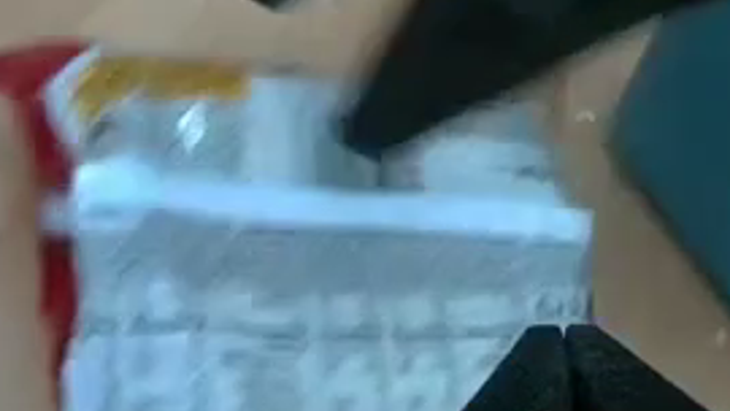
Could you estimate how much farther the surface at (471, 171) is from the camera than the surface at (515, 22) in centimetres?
8.7
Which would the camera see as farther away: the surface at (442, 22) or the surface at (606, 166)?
surface at (606, 166)
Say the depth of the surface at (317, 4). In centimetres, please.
29.0
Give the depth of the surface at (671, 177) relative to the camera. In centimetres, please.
27.3
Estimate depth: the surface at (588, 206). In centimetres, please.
27.7
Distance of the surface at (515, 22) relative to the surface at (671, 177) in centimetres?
16.1
